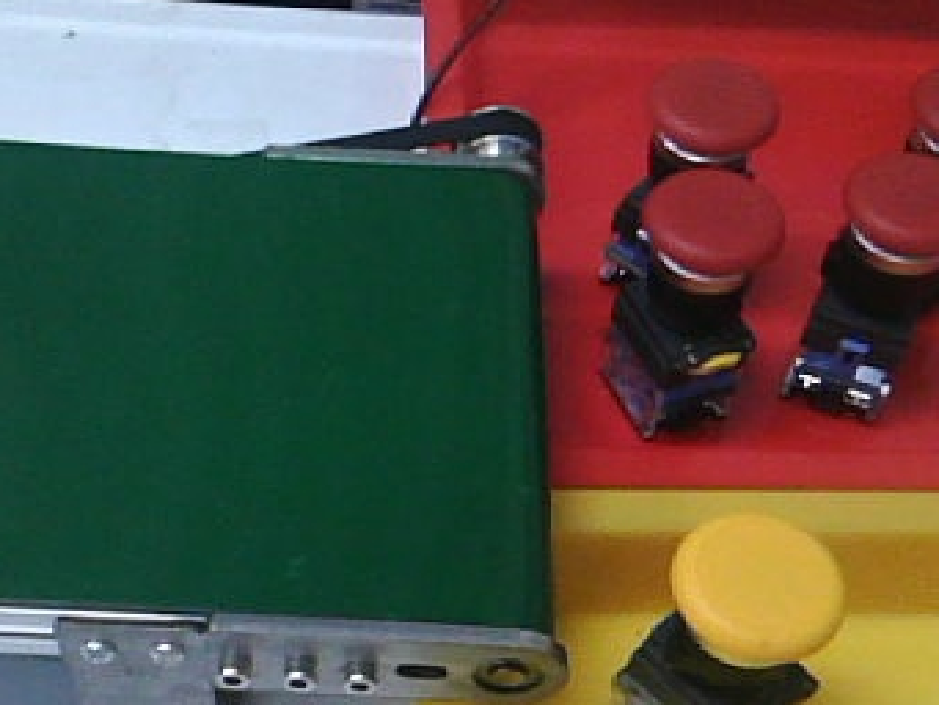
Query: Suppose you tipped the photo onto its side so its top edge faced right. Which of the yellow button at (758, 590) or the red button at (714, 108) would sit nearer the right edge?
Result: the red button
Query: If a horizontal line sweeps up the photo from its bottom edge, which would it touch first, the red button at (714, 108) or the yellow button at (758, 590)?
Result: the yellow button
